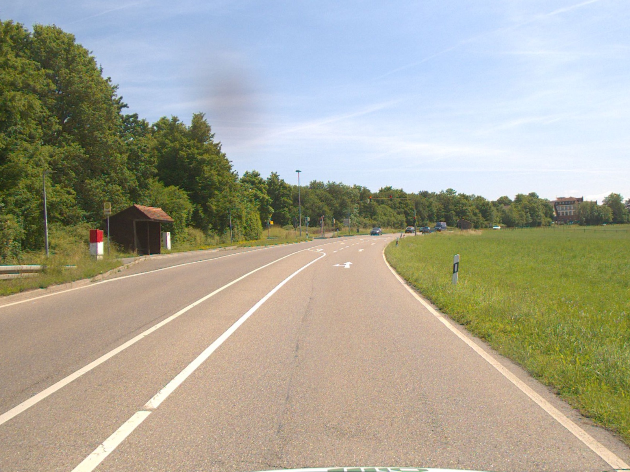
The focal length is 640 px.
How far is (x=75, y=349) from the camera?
8257 mm

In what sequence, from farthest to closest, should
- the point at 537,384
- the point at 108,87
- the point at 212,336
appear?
the point at 108,87, the point at 212,336, the point at 537,384

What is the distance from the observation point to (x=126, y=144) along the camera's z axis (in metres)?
47.1

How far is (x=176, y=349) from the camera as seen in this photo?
8.18 meters

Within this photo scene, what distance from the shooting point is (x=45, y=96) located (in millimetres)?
38544

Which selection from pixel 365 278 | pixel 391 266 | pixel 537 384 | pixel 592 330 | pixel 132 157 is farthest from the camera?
pixel 132 157

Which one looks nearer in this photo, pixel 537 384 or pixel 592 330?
pixel 537 384

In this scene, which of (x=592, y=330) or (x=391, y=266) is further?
(x=391, y=266)

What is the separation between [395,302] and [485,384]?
7.41 metres

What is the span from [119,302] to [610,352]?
10213 millimetres

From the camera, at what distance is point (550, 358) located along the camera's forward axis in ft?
22.7

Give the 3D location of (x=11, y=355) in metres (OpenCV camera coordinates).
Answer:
(-3.67, 1.38, 7.88)

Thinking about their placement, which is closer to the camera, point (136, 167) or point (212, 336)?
point (212, 336)

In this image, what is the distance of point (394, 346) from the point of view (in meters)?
8.33

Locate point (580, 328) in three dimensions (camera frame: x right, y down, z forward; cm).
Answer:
(332, 110, 783)

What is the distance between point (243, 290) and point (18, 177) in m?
16.7

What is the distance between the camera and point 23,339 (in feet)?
29.7

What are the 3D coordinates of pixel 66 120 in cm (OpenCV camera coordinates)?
(-1515, -672, 3947)

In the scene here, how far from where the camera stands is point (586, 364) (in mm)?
6582

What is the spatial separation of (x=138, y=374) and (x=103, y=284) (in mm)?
12019

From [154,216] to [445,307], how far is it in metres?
32.1

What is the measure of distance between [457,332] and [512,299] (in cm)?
185

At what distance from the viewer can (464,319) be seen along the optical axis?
35.8 feet
